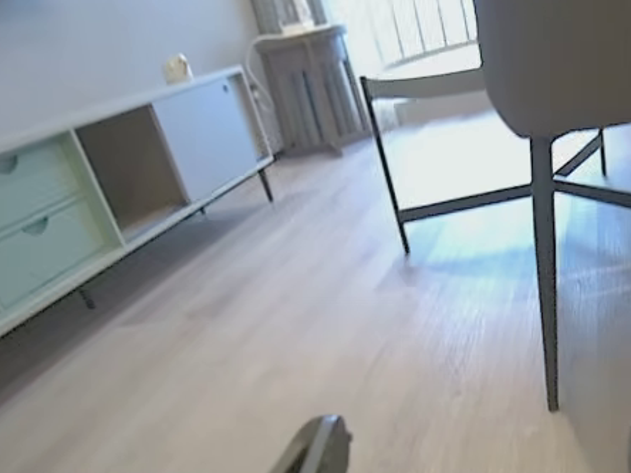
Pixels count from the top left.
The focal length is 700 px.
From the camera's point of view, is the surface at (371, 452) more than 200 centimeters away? No
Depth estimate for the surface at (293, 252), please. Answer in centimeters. 219.9 centimeters
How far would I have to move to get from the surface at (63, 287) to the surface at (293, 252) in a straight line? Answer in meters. 0.626 meters
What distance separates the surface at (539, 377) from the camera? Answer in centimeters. 109.8 centimeters
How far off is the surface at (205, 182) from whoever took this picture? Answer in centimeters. 249.1 centimeters
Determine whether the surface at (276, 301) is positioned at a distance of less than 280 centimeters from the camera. Yes
